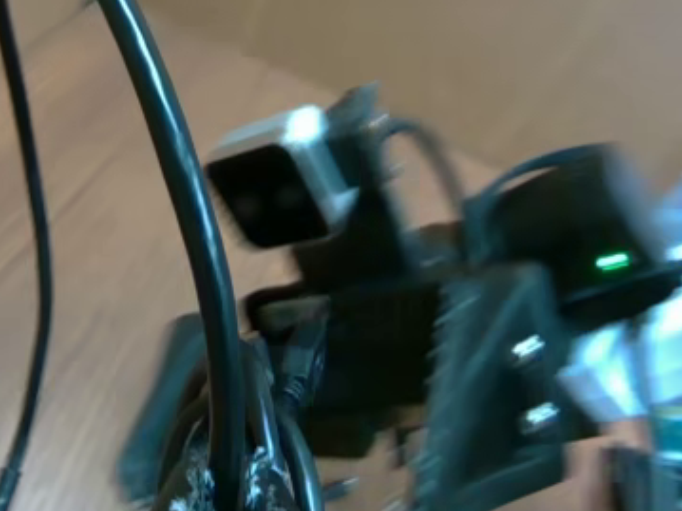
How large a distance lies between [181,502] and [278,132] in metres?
0.149

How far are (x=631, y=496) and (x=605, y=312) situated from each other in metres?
0.385

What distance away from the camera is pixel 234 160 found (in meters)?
0.208

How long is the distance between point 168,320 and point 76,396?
10.9 cm

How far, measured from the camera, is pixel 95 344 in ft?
1.588

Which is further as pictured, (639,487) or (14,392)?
(639,487)

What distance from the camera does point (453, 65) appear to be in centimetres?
85.6

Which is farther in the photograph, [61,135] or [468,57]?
[468,57]

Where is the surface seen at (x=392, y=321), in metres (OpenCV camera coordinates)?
(0.017, 0.024, 0.224)

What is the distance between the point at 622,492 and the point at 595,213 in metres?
0.426

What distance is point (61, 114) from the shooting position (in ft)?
2.139

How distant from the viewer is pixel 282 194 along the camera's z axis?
21.1 centimetres

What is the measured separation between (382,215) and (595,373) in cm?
15.0

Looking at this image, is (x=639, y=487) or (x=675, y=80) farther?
(x=675, y=80)

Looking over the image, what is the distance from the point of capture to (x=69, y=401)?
0.443m

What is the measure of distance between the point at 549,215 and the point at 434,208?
54.3 cm

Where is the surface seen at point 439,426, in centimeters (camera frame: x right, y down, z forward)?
(2.3, 4.2, 15.4)

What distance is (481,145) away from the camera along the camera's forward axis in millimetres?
924

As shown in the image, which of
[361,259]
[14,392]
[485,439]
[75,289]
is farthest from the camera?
[75,289]

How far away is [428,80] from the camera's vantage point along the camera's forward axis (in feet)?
2.869

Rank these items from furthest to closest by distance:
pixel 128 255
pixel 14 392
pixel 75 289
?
pixel 128 255
pixel 75 289
pixel 14 392

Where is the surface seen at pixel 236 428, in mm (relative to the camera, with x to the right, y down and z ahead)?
(-16, 26, 90)

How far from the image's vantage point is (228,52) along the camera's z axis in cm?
87.1
